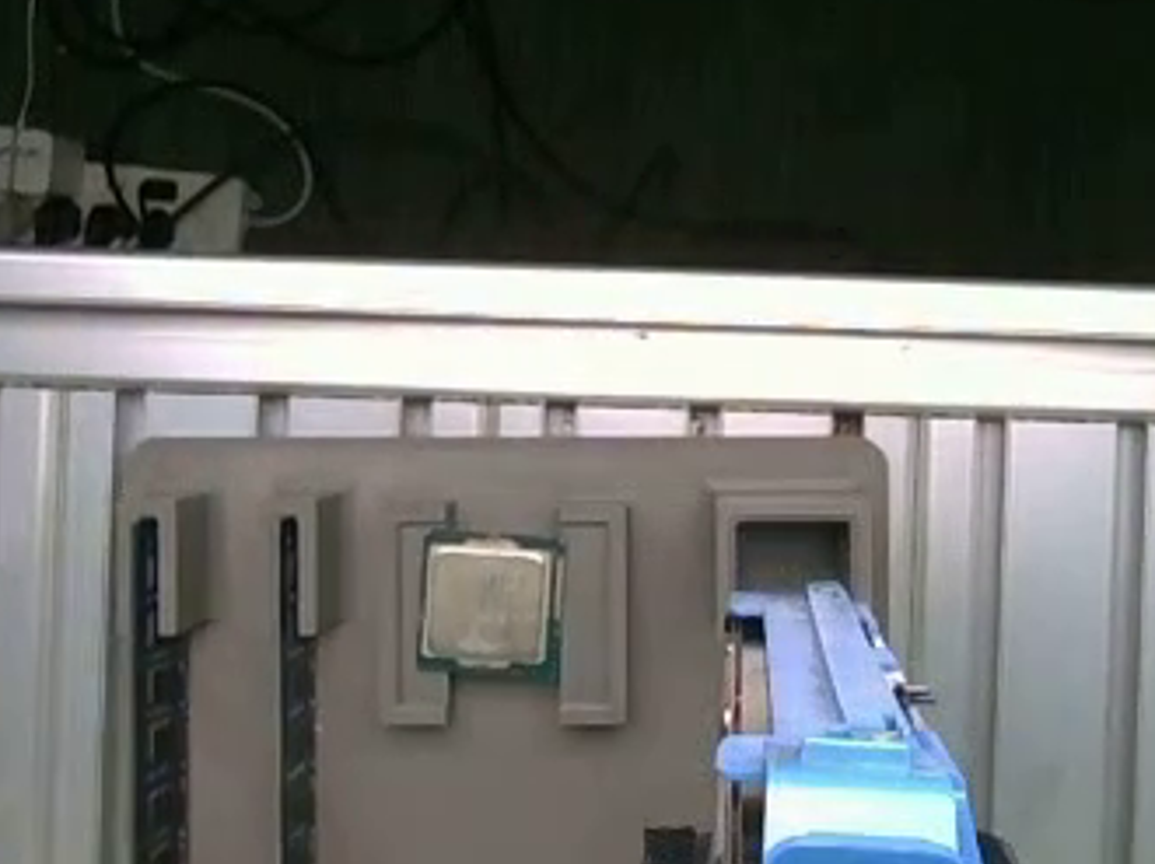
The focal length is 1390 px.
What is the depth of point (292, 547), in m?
0.354
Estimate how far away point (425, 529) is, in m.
0.367
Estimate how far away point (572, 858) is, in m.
0.375
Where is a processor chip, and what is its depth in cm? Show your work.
Location: (491, 585)
Edge pixels: (426, 601), (559, 607)
Apparent span = sqrt((559 - 426)^2 + (607 - 601)^2) = 133 px
True span ≈ 3.5 cm
Distance from the camera = focal length * true span / apparent span = 1390 * 3.5 / 133 = 36.6 cm
